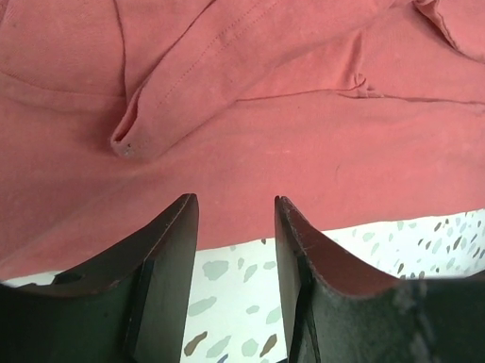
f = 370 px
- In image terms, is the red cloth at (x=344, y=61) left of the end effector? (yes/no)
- no
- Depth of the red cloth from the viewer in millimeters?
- around 254 millimetres
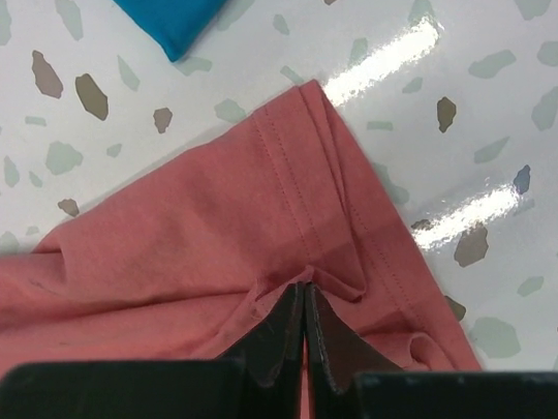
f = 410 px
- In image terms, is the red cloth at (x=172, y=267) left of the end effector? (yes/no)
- yes
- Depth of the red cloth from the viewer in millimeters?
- around 183 millimetres
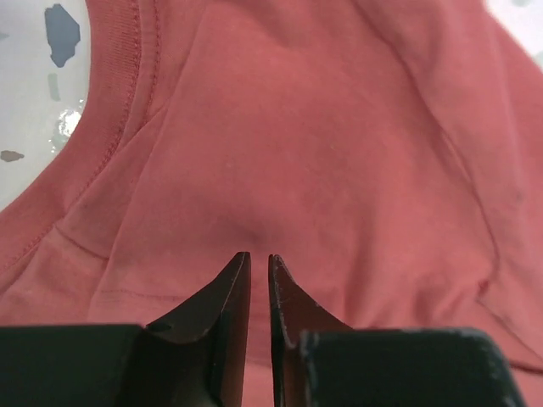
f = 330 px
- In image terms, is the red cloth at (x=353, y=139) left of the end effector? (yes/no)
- no
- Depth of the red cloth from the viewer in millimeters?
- around 160 millimetres
